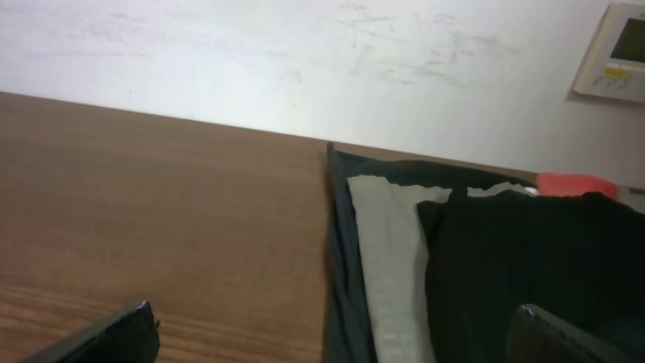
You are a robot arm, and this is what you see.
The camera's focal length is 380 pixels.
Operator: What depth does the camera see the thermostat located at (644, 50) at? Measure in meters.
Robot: 0.525 meters
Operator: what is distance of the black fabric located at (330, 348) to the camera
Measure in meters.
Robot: 0.279 meters
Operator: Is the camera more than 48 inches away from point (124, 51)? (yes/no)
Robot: No
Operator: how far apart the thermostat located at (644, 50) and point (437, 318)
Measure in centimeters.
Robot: 52.4 centimeters
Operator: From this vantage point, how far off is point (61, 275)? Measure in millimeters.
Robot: 316 millimeters
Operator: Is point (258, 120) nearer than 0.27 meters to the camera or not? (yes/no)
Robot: No
